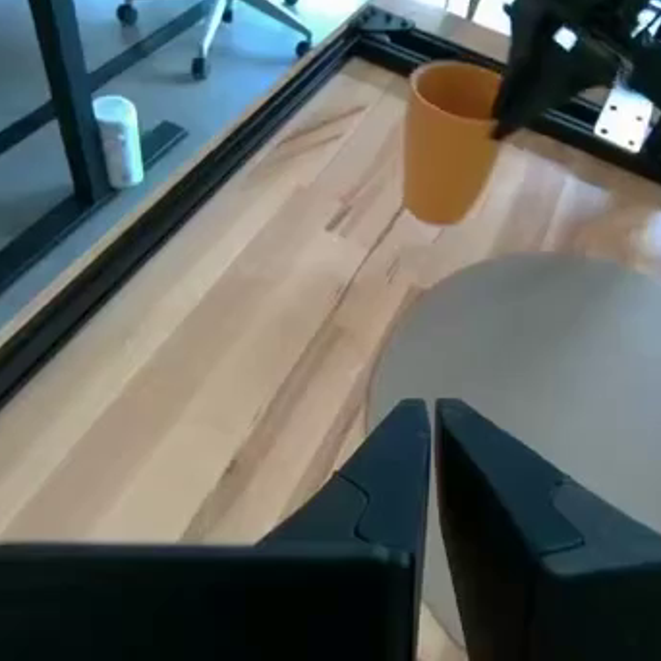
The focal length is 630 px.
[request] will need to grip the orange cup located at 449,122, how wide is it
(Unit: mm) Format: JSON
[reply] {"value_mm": 67}
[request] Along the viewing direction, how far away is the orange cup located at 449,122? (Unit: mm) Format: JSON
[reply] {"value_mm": 417}
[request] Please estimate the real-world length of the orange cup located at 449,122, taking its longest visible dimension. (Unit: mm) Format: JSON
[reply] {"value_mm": 117}
